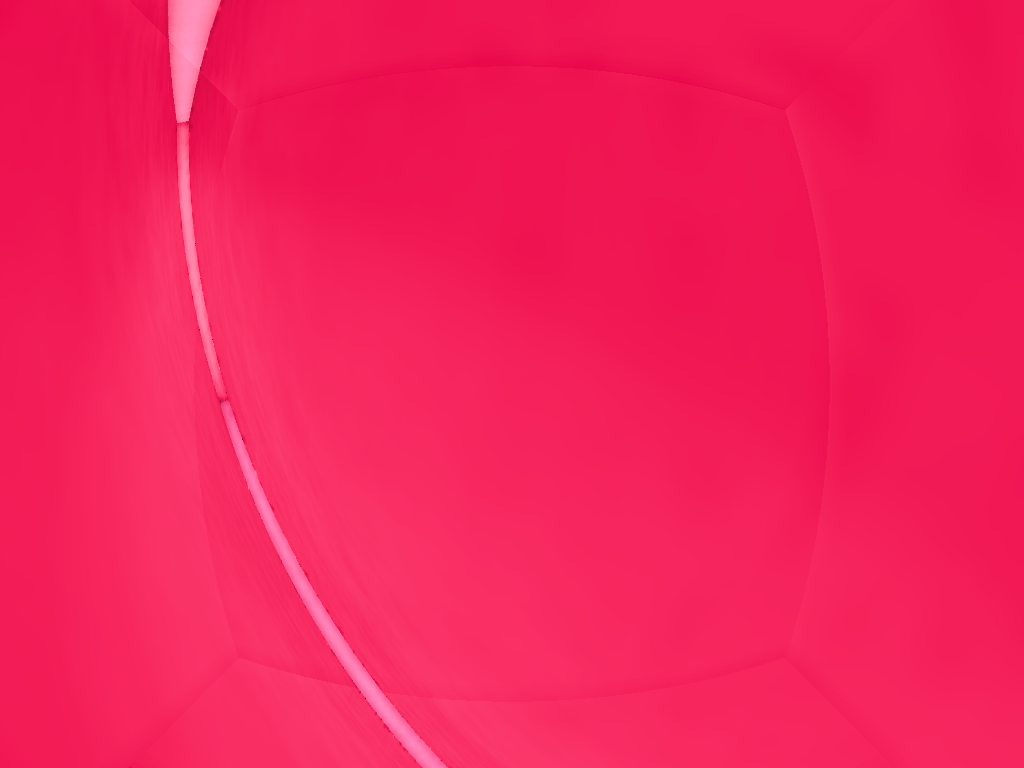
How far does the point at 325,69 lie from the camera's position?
10.2 centimetres

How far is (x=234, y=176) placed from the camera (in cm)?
28.0

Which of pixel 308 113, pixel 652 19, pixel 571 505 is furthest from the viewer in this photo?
pixel 308 113

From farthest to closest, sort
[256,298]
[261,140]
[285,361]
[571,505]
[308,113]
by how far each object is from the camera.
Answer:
[256,298] > [285,361] > [261,140] > [308,113] > [571,505]

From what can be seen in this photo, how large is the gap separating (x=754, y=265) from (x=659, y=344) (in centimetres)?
1.8

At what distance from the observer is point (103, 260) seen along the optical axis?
4.64 inches

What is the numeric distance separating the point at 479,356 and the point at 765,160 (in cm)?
6.5

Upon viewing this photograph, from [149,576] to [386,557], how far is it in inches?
5.44

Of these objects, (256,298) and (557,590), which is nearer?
(557,590)

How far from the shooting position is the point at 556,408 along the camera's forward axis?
7.3cm

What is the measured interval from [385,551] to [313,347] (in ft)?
0.380

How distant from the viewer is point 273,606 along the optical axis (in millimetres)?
391

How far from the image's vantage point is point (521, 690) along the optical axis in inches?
5.41

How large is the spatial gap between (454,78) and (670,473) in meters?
0.083

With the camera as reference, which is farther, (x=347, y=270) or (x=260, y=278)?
(x=260, y=278)

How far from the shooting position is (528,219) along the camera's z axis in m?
0.064

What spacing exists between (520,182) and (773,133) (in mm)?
41

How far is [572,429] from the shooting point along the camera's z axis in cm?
7.2

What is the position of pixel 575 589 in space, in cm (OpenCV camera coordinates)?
(1.5, 4.8, 8.6)

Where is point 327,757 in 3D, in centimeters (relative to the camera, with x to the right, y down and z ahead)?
(-10.6, 21.5, 14.4)

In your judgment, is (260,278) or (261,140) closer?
(261,140)

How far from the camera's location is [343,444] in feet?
0.625

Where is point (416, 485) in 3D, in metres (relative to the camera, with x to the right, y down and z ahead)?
(-0.033, 0.035, 0.134)
